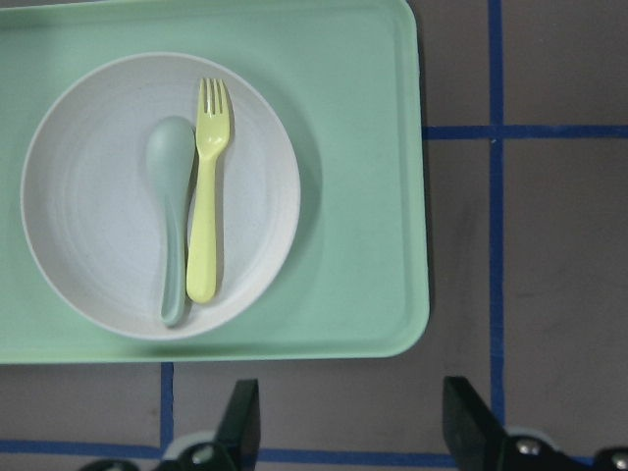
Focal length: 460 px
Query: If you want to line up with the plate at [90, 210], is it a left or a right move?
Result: left
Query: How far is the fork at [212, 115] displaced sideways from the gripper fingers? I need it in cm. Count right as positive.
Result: -9
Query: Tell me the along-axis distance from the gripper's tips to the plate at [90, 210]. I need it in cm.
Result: 18
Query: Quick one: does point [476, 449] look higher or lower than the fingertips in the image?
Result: Lower
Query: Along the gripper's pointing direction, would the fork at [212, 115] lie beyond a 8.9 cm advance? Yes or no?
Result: Yes
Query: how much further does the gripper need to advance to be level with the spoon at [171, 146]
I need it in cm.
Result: 18
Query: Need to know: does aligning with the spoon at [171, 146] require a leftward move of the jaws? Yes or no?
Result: Yes
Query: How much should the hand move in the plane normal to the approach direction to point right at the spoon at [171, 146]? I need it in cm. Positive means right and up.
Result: -12, 11
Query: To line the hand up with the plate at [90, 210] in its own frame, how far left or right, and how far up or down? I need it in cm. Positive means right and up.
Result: -18, 6
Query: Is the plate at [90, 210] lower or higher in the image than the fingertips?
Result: Higher
